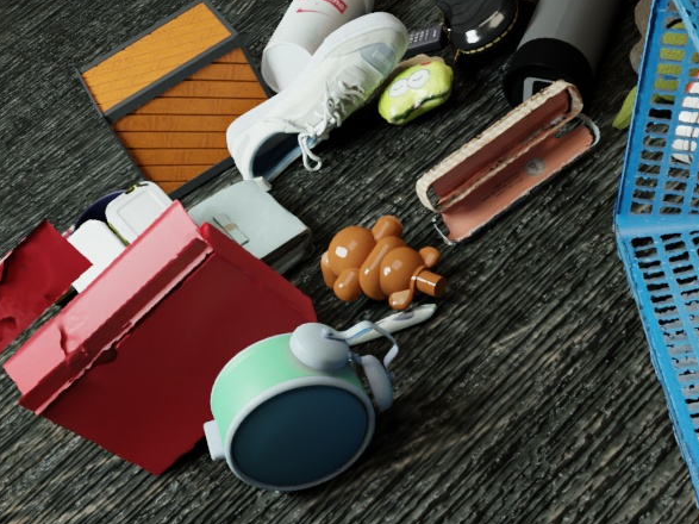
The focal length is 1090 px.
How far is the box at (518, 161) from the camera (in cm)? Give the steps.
Endpoints: (424, 207), (580, 94)
Actual size ≈ 18.1 cm
Apparent size = √((580 - 424)² + (207 - 94)²) = 193 px
Depth = focal length · actual size / apparent size = 1090 · 18.1 / 193 = 102.2 cm
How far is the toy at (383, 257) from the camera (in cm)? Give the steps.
Endpoints: (320, 263), (438, 263)
Actual size ≈ 10.9 cm
Apparent size = 438 - 320 = 118 px
Depth = focal length · actual size / apparent size = 1090 · 10.9 / 118 = 100.7 cm
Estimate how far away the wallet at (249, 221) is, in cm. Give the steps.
Endpoints: (206, 198), (303, 257)
Actual size ≈ 11.6 cm
Apparent size = √((303 - 206)² + (257 - 198)²) = 114 px
Depth = focal length · actual size / apparent size = 1090 · 11.6 / 114 = 110.9 cm
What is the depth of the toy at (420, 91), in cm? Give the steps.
Endpoints: (378, 109), (453, 70)
Actual size ≈ 9.3 cm
Apparent size = √((453 - 378)² + (109 - 70)²) = 85 px
Depth = focal length · actual size / apparent size = 1090 · 9.3 / 85 = 119.3 cm
